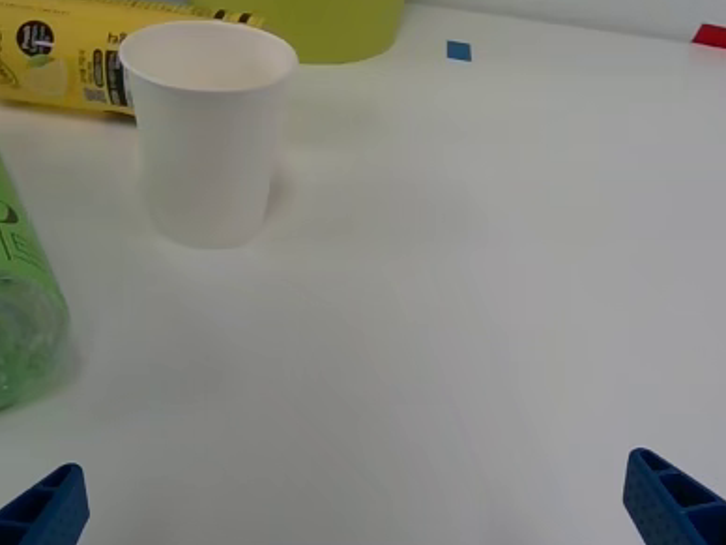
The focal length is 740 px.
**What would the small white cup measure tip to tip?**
10.0 cm, roughly.

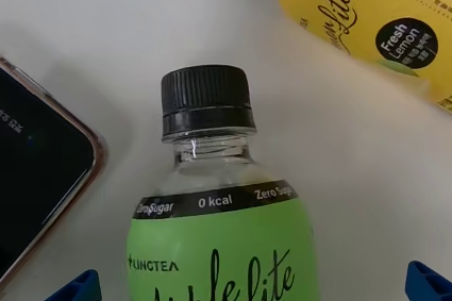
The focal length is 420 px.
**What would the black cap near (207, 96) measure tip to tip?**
2.9 cm, roughly.

